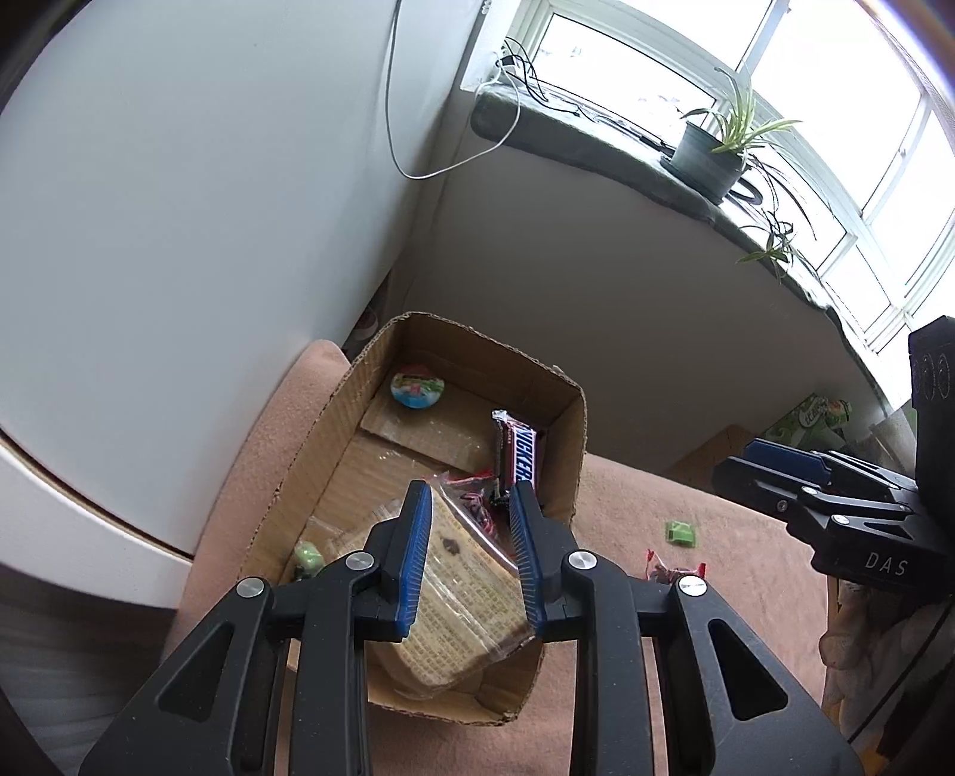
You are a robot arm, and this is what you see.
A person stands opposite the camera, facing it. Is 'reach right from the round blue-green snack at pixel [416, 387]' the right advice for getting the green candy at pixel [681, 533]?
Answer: no
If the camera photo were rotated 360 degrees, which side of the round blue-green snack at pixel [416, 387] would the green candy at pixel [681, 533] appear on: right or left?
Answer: right
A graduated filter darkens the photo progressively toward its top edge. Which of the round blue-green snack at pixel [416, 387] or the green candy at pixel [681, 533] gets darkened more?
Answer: the round blue-green snack
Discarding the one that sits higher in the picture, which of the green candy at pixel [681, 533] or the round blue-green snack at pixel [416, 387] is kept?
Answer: the green candy
